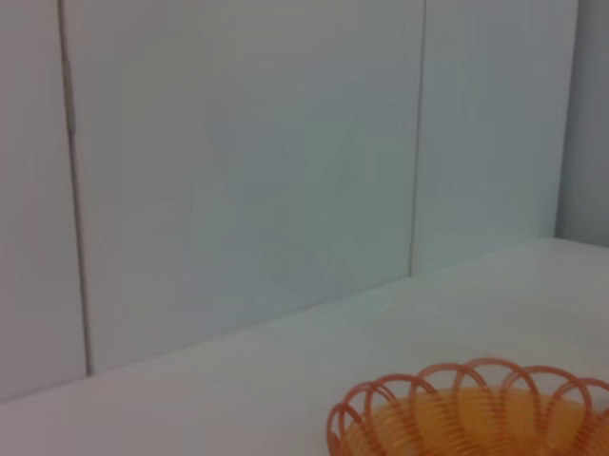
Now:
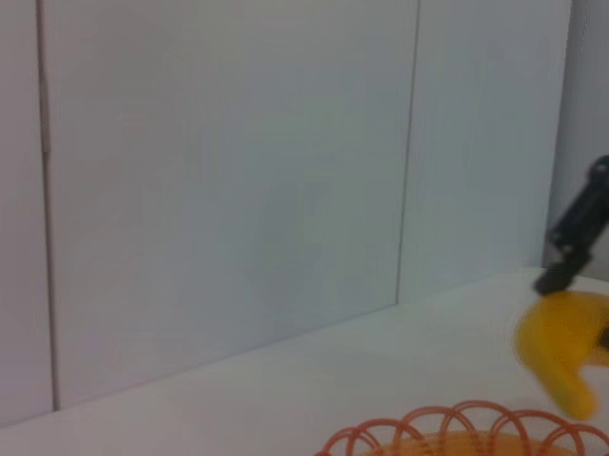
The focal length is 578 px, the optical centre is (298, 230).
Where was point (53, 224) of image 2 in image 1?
[81, 199]
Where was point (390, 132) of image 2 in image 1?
[400, 106]
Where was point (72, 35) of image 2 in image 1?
[93, 18]
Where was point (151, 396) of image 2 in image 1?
[177, 361]
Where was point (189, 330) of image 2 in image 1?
[211, 299]
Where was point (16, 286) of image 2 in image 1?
[49, 258]
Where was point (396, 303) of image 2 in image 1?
[409, 274]
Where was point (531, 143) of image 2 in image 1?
[541, 115]
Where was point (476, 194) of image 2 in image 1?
[486, 166]
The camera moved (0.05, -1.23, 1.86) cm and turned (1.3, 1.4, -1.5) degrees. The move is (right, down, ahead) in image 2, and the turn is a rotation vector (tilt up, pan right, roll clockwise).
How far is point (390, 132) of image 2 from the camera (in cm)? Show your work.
Match in image 1: (400, 106)
Lens distortion: small
Without the rotation = (400, 106) rotated by (-1.3, -1.4, 1.5) degrees = (388, 123)
Parallax in y = 123 - 132 = -9 px, too small to triangulate
Estimated depth ≈ 59.6 cm
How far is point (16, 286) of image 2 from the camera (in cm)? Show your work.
Match in image 1: (49, 258)
Lens distortion: small
Without the rotation = (49, 258) rotated by (-1.3, -1.4, 1.5) degrees = (31, 265)
Parallax in y = 265 - 286 = -21 px
Pixels from centre = 265 - 230 = 35 px
Depth = (focal length × move down - pixels from centre × move ahead) / parallax = (578 × (-1.23) - 35 × 1.86) / (-21) = (-710.94 - 65.1) / (-21) = -776.04 / (-21) = 37.0 cm
